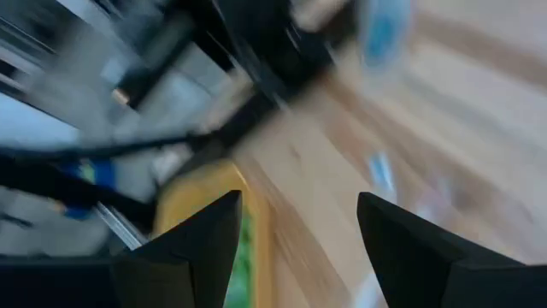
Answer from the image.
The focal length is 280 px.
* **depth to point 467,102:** 29 centimetres.
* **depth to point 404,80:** 34 centimetres.
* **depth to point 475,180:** 26 centimetres.
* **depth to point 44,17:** 419 centimetres.
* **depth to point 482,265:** 6 centimetres.
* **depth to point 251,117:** 46 centimetres.
